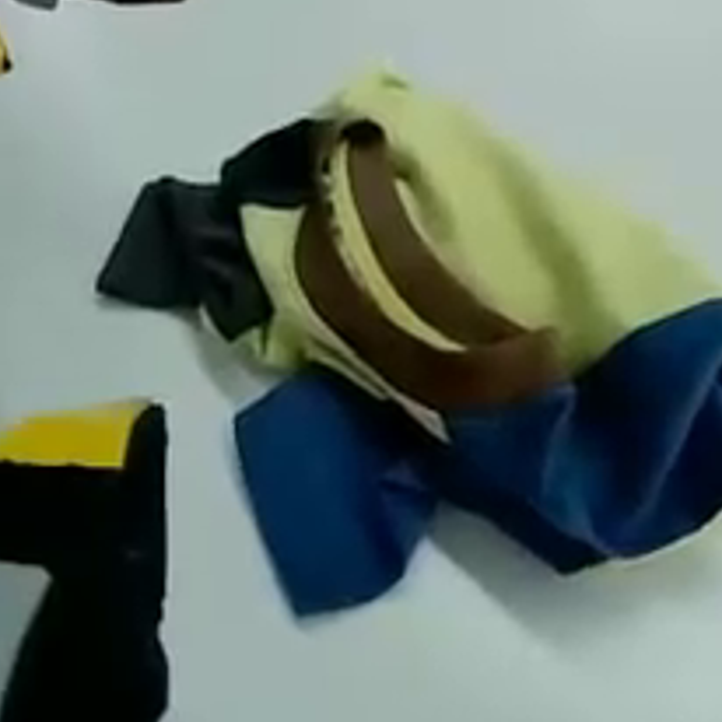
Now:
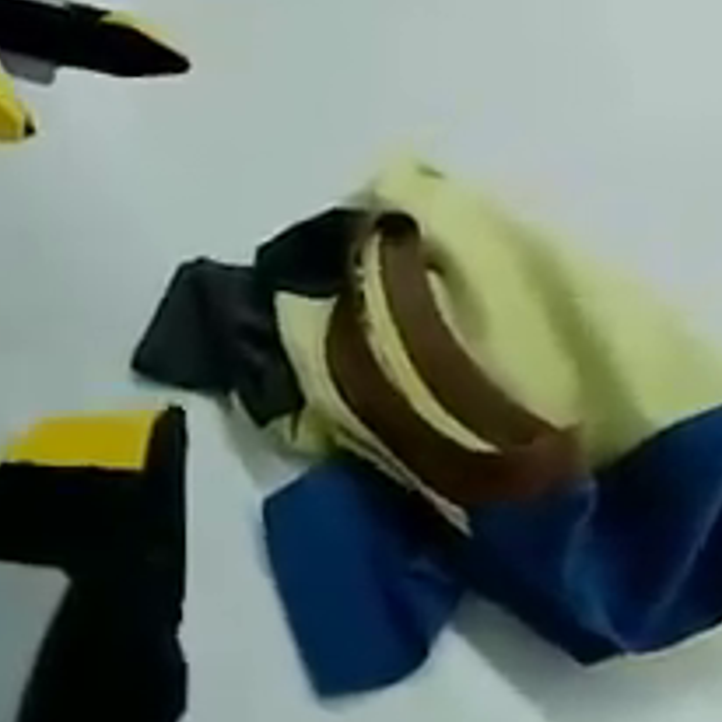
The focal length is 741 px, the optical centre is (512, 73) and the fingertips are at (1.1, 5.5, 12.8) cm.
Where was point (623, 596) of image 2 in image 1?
[604, 502]
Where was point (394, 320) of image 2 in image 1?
[363, 226]
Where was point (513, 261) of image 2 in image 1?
[481, 167]
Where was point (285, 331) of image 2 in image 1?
[253, 244]
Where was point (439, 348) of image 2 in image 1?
[408, 252]
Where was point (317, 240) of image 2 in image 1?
[283, 150]
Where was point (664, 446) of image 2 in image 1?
[638, 348]
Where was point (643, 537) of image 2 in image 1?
[620, 442]
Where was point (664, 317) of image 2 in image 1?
[635, 223]
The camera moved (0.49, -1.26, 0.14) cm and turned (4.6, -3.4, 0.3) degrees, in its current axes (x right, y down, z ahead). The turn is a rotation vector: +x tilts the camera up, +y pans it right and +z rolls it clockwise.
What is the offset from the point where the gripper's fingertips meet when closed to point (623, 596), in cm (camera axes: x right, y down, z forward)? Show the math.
Match in image 1: (604, 502)
Lens distortion: too large to triangulate
Estimated depth ≈ 16.9 cm
Right of the camera ≈ 3.1 cm
Down from the camera ≈ 14.7 cm
Offset = (right, down, depth) − fingertips = (3.1, 14.7, 16.9) − (1.1, 5.5, 12.8) = (2.0, 9.2, 4.1) cm
If I closed now, would that point be between the fingertips? no
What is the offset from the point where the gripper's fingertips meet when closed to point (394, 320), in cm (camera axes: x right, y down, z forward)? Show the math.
Match in image 1: (363, 226)
Lens distortion: too large to triangulate
Estimated depth ≈ 25.1 cm
Right of the camera ≈ -4.2 cm
Down from the camera ≈ 8.8 cm
Offset = (right, down, depth) − fingertips = (-4.2, 8.8, 25.1) − (1.1, 5.5, 12.8) = (-5.3, 3.3, 12.3) cm
If I closed now, would that point be between the fingertips? no
